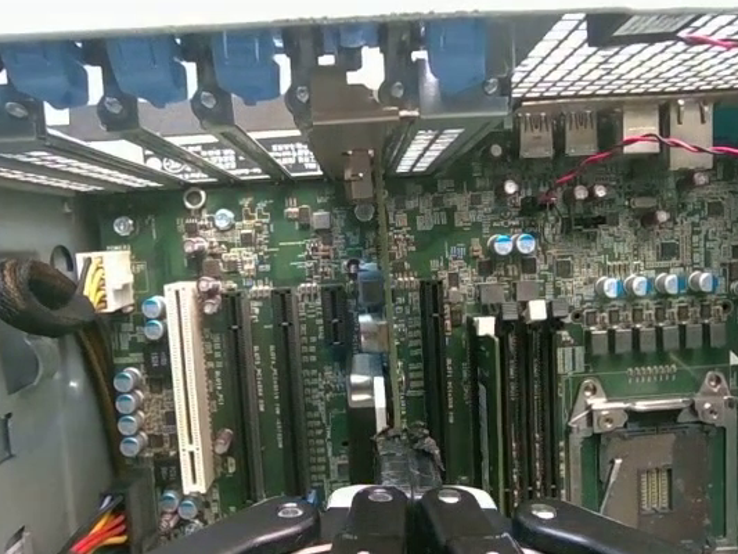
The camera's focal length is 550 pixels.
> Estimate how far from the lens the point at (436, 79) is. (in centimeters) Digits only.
11.8
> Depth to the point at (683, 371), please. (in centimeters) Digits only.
23.4
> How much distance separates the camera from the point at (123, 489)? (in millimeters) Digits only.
213
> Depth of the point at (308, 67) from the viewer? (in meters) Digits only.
0.116
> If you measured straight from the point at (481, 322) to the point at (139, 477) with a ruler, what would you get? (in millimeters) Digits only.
152
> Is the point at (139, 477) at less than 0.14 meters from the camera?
No.
